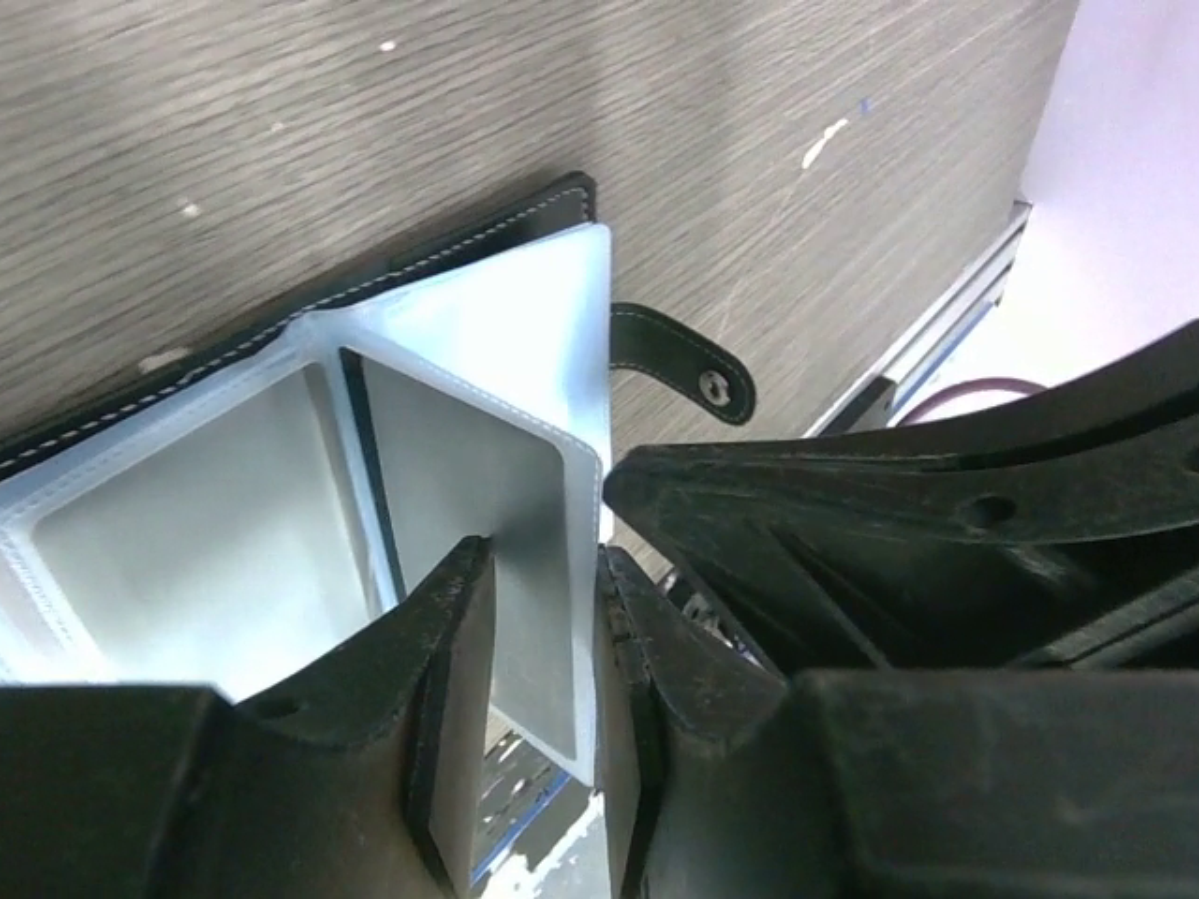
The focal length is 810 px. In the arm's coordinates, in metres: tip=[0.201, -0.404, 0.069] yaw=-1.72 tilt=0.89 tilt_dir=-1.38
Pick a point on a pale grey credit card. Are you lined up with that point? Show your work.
Pale grey credit card: at (461, 450)
Where the gripper would land if it went straight down: (370, 454)
Error right in the picture ≈ -0.007 m, after correcting for the viewing angle (in raw pixels, the point is right of the landing spot)
Error up in the picture ≈ 0.021 m
Picture right, in the arm's axes = (cos(yaw), sin(yaw)) = (cos(-1.72), sin(-1.72)) = (-0.149, -0.989)
Picture up, in the arm's axes = (-sin(yaw), cos(yaw)) = (0.989, -0.149)
Move = error right × picture right + error up × picture up = -0.007 × (-0.149, -0.989) + 0.021 × (0.989, -0.149) = (0.022, 0.004) m
New position = tip + move = (0.201, -0.404) + (0.022, 0.004) = (0.223, -0.400) m
Distance to move = √(0.022² + 0.004²) = 0.022 m
Lined up (within 0.02 m)? 0.022 ≥ 0.02, so no
